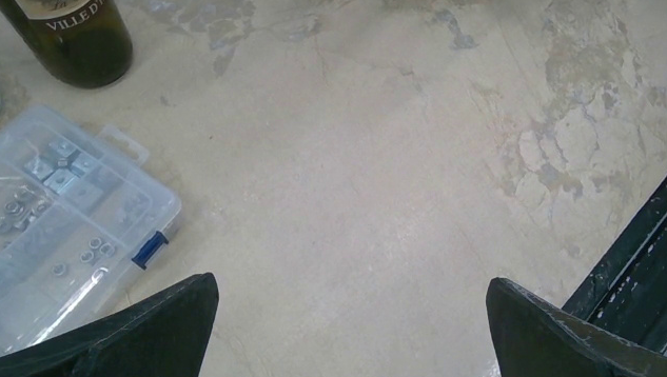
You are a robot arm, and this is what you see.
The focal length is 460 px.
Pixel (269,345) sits 13.5 inches from the camera.
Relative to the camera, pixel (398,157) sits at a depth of 16.4 inches.
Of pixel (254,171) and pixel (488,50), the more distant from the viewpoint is pixel (488,50).
